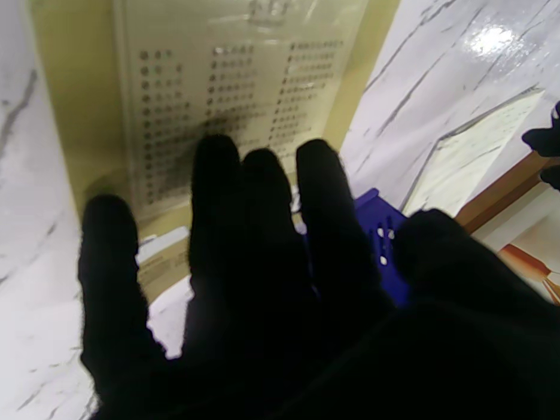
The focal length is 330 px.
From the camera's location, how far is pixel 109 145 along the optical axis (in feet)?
0.348

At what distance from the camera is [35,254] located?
10.9cm

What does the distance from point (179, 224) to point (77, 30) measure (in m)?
0.091

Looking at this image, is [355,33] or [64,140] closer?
[64,140]

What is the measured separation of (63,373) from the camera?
0.514 ft

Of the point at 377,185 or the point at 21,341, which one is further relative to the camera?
the point at 377,185

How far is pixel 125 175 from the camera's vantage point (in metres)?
0.117

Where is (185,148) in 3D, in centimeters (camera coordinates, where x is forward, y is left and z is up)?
(13.0, 3.9, 2.5)

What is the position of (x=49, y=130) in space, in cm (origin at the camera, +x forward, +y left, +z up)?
(9.0, 6.8, 2.3)

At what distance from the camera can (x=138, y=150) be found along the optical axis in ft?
0.378

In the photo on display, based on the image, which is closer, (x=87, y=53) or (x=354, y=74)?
(x=87, y=53)

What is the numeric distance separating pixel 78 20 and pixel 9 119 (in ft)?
0.105

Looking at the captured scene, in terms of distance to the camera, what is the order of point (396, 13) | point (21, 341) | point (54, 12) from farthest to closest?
point (396, 13), point (21, 341), point (54, 12)

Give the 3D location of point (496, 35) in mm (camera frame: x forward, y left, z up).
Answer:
(286, -181, 146)

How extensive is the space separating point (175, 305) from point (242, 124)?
0.382 feet

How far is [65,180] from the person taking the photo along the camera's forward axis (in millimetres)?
102

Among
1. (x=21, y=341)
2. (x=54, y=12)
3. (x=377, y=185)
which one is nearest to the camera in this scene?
(x=54, y=12)

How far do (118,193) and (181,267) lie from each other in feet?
0.220

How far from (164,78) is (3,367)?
0.138 meters

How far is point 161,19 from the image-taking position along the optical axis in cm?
9.5

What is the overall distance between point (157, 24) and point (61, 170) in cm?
5.4

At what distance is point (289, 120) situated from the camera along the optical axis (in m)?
0.166

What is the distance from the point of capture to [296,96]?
0.158m
